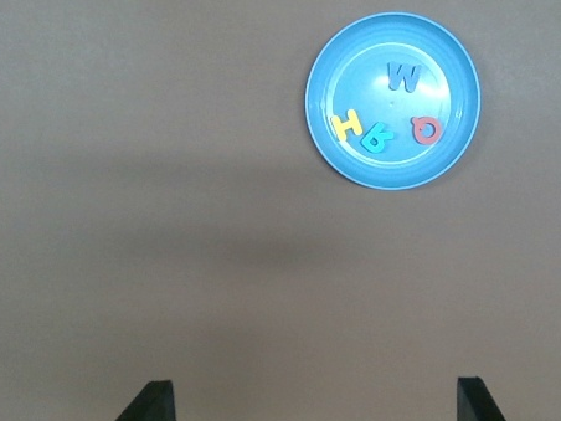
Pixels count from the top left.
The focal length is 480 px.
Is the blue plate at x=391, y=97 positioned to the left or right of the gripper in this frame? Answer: Right.
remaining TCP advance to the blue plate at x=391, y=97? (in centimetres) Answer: 41.7 centimetres.
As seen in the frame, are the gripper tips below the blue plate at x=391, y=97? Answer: Yes.
